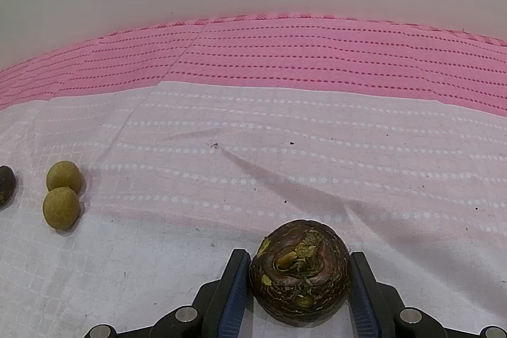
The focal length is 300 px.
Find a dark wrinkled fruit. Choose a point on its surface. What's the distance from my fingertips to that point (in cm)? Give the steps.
Where the fingertips would meet: pixel (297, 263), depth ≈ 12.9 cm
Dark wrinkled fruit: pixel (299, 278), depth ≈ 9.5 cm
Ahead = object depth - fingertip depth = 9.5 - 12.9 = -3.4 cm
Right of the fingertips ≈ 0.0 cm
Down from the fingertips ≈ -0.5 cm
Straight-line distance = sqrt(ahead^2 + right^2 + down^2) = sqrt((-3.4)^2 + 0.0^2 + (-0.5)^2) = 3.4 cm
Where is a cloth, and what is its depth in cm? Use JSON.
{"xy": [343, 156], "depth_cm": 16.3}
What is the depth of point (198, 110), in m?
0.187
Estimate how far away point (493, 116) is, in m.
0.199
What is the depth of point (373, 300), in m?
0.084
